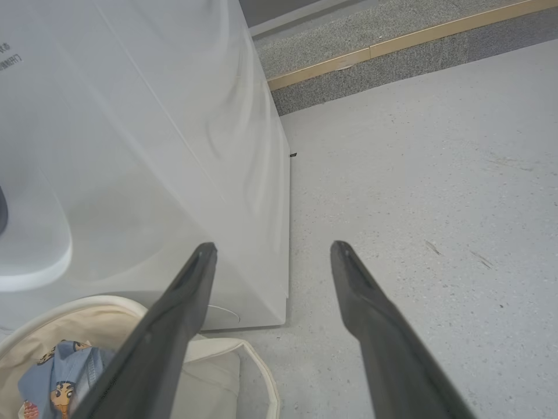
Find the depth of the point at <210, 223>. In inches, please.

10 inches.

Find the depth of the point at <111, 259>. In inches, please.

12 inches.

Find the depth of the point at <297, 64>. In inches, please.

32 inches.

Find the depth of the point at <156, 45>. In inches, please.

9 inches.

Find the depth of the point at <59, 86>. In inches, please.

6 inches.

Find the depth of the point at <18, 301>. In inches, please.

16 inches.

